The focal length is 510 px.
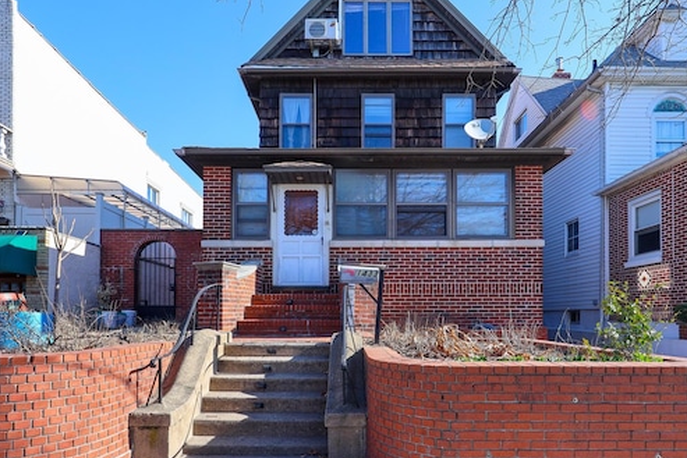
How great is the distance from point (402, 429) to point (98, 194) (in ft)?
40.3

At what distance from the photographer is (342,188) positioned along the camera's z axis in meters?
10.9

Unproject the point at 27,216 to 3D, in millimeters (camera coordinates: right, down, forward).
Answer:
(-9057, -370, 14673)

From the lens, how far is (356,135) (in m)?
12.2

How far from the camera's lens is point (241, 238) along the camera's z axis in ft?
35.4

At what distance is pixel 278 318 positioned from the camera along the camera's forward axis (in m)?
8.93

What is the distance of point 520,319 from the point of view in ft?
33.5

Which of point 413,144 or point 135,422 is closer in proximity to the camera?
point 135,422

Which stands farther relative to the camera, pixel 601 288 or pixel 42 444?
pixel 601 288

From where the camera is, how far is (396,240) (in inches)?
418

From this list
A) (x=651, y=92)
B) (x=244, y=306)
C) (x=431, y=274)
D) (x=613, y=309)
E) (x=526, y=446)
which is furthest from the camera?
(x=651, y=92)

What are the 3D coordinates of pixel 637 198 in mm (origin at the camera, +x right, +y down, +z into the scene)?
(7116, -750, 12399)

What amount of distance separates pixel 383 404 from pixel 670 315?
8410mm

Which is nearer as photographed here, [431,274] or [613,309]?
[613,309]

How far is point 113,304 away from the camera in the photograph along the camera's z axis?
12.3 metres

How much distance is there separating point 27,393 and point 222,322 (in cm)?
348

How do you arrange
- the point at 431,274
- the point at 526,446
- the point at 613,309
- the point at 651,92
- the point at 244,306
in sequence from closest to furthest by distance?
the point at 526,446 → the point at 613,309 → the point at 244,306 → the point at 431,274 → the point at 651,92

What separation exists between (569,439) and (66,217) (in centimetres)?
1315

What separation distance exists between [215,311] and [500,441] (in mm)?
4702

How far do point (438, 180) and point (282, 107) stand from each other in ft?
14.0

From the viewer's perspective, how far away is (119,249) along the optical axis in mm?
13159

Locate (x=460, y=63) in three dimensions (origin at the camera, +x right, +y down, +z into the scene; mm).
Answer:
(2803, -3974, 12173)

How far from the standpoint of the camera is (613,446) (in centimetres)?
392
